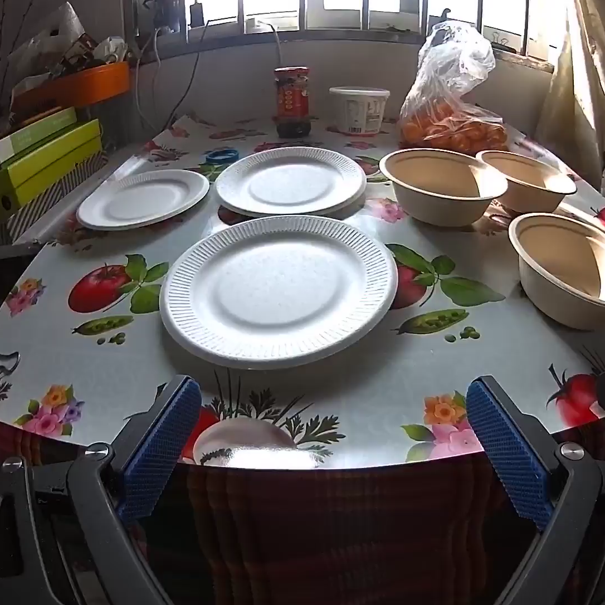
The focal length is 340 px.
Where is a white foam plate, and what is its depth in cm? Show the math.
Position in the image: (287, 291)
Endpoints: (160, 302), (396, 281)
Apparent size = sqrt((396 - 160)**2 + (302 - 281)**2) = 237 px
Real size ~ 16.7 cm
Distance from the camera = focal length * real size / apparent size = 340 * 16.7 / 237 = 24.0 cm
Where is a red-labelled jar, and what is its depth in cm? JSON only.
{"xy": [293, 117], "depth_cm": 57.8}
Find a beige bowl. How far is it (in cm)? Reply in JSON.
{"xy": [448, 180], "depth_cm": 36.5}
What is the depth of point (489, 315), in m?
0.229
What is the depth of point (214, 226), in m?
0.333
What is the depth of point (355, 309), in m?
0.224
